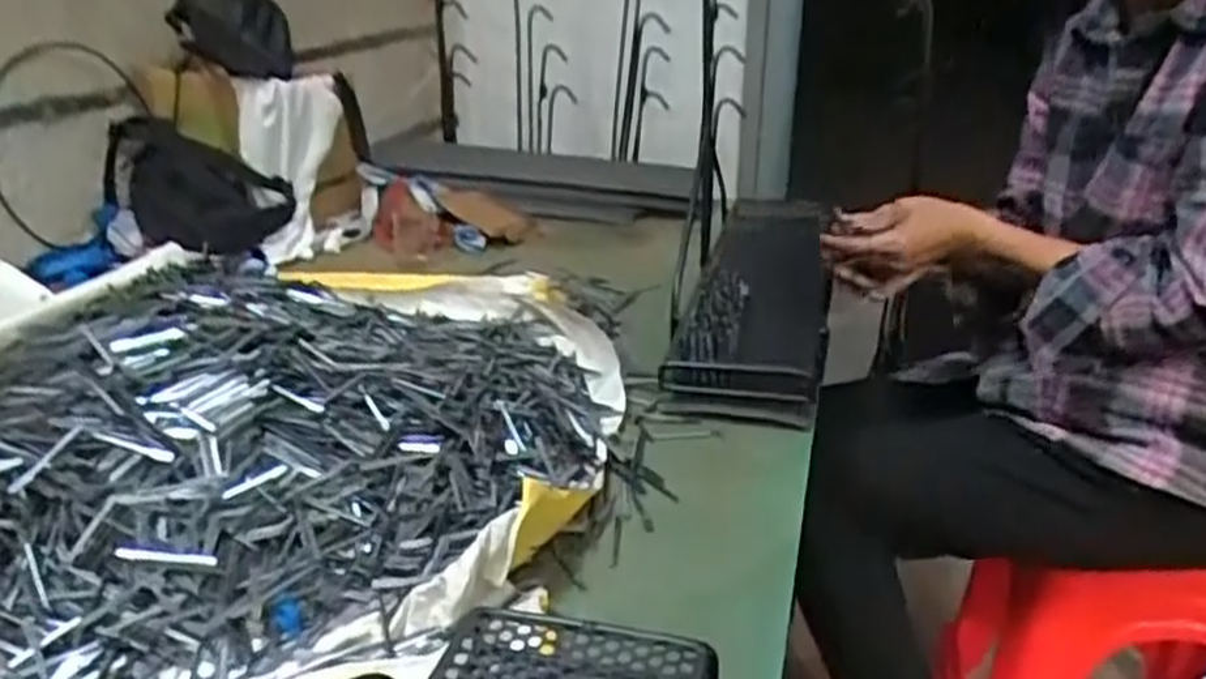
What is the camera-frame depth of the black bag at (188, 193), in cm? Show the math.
Opposite edges: (109, 128), (290, 221)
Actual size across the view: about 29.7 cm
Apparent size = sqrt((290 - 109)^2 + (221 - 128)^2) = 203 px
Focal length: about 950 px
Depth = focal length * actual size / apparent size = 950 * 29.7 / 203 = 139.0 cm
